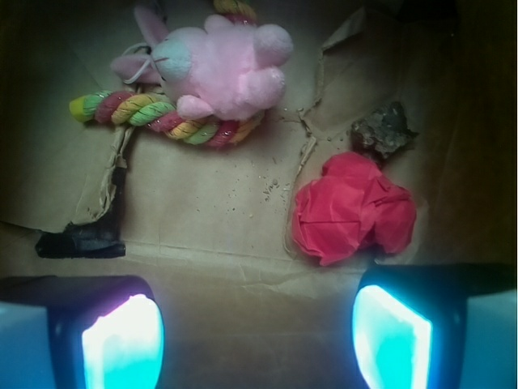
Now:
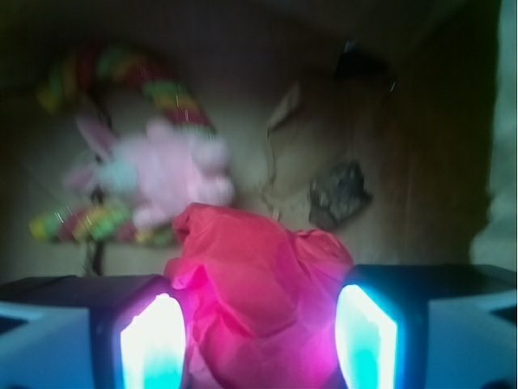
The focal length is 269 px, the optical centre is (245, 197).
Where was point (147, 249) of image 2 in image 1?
[179, 150]
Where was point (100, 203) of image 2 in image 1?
[142, 93]
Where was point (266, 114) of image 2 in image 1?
[322, 39]
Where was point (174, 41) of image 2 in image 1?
out of view
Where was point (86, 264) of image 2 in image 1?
[118, 149]
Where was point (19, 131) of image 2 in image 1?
[73, 15]
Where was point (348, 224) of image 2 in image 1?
[381, 167]
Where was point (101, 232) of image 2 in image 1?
[141, 115]
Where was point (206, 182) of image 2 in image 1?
[259, 74]
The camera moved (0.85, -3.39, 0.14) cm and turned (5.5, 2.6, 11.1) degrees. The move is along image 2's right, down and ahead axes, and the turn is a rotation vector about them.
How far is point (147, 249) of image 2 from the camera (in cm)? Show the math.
Same point in image 1: (179, 150)
Lens distortion: small
With the camera's turn undone = (179, 150) rotated by (-5.5, -2.6, -11.1) degrees = (161, 190)
Shift in y = 190 - 249 = -59 px
Pixels from centre = 190 - 197 = -7 px
Depth = (focal length * move down - pixels from centre * move ahead) / shift = (269 * (-3.39) - (-7) * 0.14) / (-59) = (-911.91 - (-0.98)) / (-59) = -910.93 / (-59) = 15.4 cm
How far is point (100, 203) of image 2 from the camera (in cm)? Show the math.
Same point in image 1: (142, 93)
Lens distortion: small
With the camera's turn undone = (142, 93) rotated by (-5.5, -2.6, -11.1) degrees = (115, 142)
Shift in y = 142 - 203 = -61 px
Pixels from centre = 142 - 197 = -55 px
Depth = (focal length * move down - pixels from centre * move ahead) / shift = (269 * (-3.39) - (-55) * 0.14) / (-61) = (-911.91 - (-7.7)) / (-61) = -904.21 / (-61) = 14.8 cm
